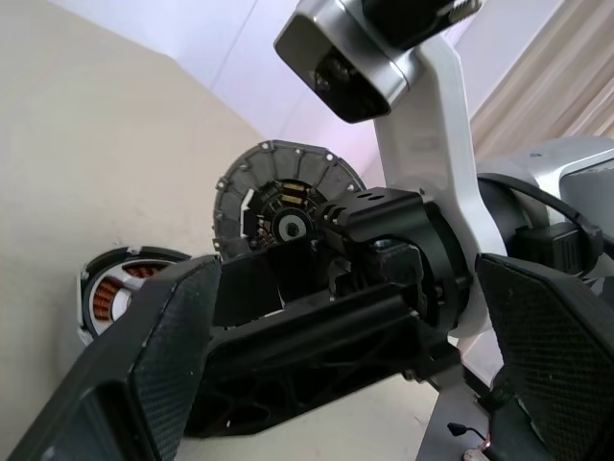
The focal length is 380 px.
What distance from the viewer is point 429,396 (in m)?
0.302

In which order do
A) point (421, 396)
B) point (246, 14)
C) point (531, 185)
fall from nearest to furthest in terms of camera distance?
point (531, 185) → point (421, 396) → point (246, 14)

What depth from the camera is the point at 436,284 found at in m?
0.112

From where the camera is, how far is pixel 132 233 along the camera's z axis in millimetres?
242

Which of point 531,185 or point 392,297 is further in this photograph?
point 531,185

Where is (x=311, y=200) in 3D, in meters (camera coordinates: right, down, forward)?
(0.002, -0.013, 0.154)

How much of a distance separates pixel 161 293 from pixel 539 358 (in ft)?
0.249

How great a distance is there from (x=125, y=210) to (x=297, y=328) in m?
0.215

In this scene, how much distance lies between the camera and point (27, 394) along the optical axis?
134 mm

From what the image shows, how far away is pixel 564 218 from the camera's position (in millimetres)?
127

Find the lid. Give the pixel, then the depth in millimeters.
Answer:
(279,206), 157 millimeters

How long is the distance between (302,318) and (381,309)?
19 millimetres

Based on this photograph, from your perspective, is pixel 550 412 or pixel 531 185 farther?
pixel 531 185

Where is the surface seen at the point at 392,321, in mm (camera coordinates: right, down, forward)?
(21, 22, 90)

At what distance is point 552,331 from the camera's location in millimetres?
70

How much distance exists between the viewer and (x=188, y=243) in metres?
0.273

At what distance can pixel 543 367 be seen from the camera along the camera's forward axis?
0.240 feet

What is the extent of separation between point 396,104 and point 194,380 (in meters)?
0.098
